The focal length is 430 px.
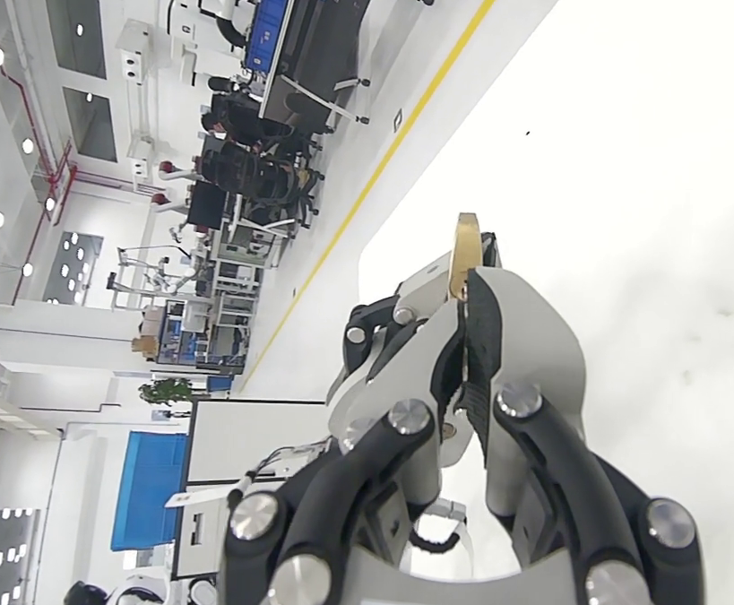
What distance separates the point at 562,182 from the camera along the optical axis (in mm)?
309

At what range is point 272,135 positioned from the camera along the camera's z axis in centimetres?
468.3

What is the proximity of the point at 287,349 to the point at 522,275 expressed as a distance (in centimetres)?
462.3

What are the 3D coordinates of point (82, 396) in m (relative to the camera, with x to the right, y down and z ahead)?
(-3.691, 1.229, 6.105)

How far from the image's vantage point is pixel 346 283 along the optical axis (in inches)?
130.79

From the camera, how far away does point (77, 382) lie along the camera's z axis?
6116mm

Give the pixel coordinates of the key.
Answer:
[464,249]

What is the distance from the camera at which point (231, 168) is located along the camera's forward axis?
441.5 centimetres

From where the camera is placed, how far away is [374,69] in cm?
321.7

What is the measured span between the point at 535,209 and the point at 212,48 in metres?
4.35

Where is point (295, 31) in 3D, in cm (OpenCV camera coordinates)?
(-45.1, -174.0, 279.1)

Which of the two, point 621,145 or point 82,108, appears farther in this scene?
point 82,108

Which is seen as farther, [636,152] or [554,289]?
[554,289]

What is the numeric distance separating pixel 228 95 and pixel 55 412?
182.06 inches

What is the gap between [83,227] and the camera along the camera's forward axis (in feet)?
20.87

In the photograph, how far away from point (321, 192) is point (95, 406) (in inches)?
170.43

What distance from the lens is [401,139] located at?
260.1 centimetres

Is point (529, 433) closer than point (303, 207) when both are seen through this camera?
Yes
